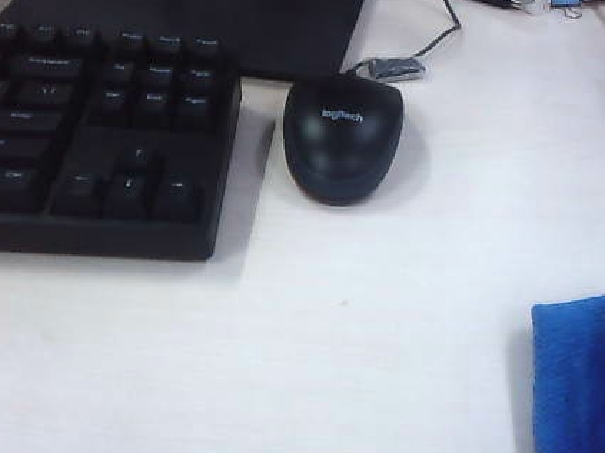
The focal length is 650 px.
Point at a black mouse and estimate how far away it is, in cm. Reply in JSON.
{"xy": [343, 119], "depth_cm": 31.3}
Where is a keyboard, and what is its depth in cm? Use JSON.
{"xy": [3, 136], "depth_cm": 28.0}
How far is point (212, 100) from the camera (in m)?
0.309
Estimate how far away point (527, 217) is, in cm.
32.1
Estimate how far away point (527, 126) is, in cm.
38.8
